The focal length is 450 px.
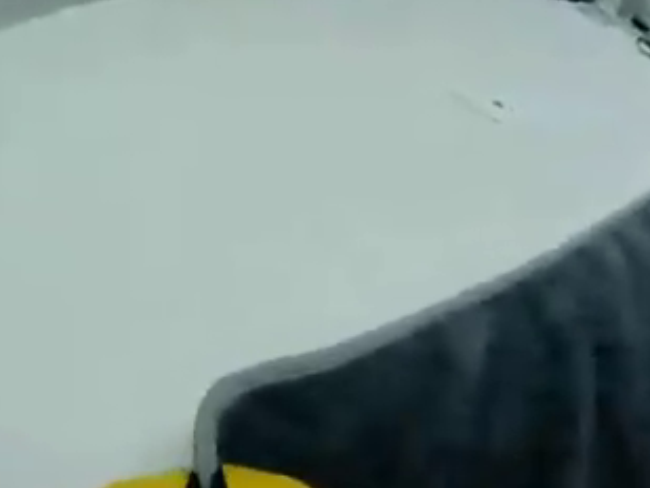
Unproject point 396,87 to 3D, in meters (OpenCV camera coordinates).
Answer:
(0.067, -0.132, 0.366)

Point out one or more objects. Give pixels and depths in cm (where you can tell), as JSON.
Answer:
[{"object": "grey towel", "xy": [569, 463]}, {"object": "white tabletop", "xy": [211, 169], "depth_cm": 25.0}]

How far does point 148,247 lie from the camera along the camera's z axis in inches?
7.85

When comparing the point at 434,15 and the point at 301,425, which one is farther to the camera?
the point at 434,15

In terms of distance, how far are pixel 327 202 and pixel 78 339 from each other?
0.141 meters

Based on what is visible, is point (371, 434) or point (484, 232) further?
point (484, 232)

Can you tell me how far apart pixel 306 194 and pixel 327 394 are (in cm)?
12.7

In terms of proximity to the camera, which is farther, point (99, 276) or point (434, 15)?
point (434, 15)

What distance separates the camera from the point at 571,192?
0.930ft

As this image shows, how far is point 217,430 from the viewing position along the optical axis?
0.124m

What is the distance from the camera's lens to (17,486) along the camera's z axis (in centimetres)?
10.8

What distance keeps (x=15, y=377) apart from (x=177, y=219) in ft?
0.365

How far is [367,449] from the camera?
0.127m

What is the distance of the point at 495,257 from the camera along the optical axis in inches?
8.75

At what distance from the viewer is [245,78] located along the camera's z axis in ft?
1.155

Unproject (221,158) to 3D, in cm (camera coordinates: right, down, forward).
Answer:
(-6.0, -5.1, 25.9)

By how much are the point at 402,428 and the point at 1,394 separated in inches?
5.89

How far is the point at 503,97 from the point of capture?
1.272ft
